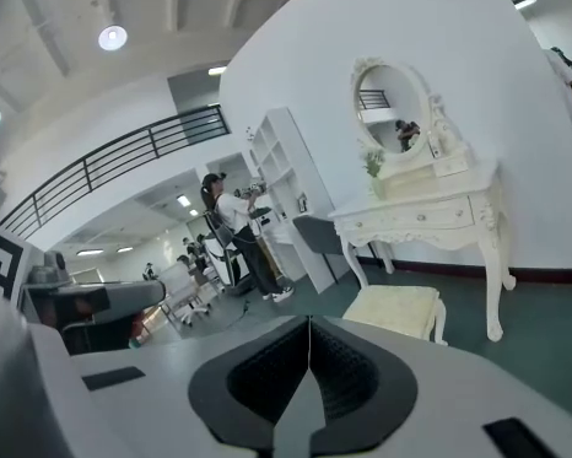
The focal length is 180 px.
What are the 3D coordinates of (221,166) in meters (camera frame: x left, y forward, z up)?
(1.394, 3.805, 1.315)

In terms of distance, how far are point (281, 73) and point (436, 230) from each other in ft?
6.406

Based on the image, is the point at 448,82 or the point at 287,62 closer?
the point at 448,82

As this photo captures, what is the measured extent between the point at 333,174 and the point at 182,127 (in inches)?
137.33

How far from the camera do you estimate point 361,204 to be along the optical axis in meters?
1.056

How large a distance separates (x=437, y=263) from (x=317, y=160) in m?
1.418

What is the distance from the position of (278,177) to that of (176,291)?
2782 millimetres

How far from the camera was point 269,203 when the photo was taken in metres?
3.084

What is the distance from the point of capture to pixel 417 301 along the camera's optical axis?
570 millimetres

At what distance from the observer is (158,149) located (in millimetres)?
3202

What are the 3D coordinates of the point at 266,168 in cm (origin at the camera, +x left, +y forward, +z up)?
(25.6, 232.9, 77.0)

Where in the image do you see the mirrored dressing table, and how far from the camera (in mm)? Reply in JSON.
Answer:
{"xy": [422, 217], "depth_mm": 644}

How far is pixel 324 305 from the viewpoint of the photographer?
5.224ft

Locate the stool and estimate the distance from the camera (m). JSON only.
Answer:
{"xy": [394, 307], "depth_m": 0.616}

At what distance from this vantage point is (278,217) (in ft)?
9.626

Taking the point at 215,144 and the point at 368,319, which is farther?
the point at 215,144

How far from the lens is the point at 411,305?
574 mm

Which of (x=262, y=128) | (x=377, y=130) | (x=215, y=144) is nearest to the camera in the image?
(x=377, y=130)

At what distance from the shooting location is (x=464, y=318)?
682 millimetres
